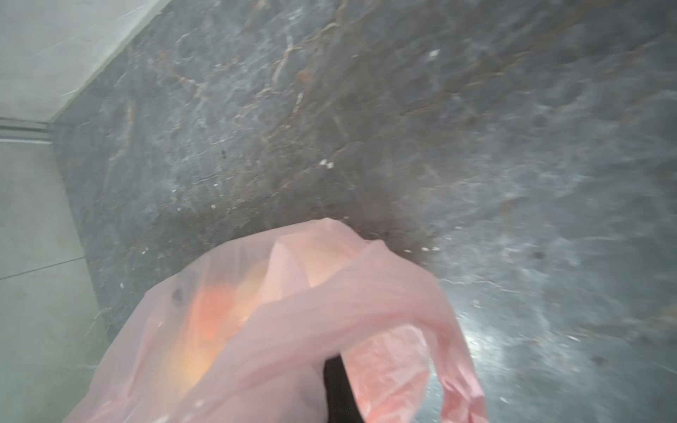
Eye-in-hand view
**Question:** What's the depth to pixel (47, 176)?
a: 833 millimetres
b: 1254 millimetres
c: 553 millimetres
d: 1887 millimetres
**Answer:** c

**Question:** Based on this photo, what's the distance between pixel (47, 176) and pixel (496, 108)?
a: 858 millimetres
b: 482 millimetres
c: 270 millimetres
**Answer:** a

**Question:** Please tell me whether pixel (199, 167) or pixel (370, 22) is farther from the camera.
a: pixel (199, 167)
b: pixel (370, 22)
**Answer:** a

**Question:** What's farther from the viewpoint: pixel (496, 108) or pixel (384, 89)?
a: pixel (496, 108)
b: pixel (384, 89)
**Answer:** b

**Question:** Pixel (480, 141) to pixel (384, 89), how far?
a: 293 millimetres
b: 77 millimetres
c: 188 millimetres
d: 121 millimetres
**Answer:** b

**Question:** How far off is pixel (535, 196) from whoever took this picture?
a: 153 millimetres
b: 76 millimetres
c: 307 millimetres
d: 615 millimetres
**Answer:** a

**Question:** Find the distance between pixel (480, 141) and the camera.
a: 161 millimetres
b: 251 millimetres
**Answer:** a

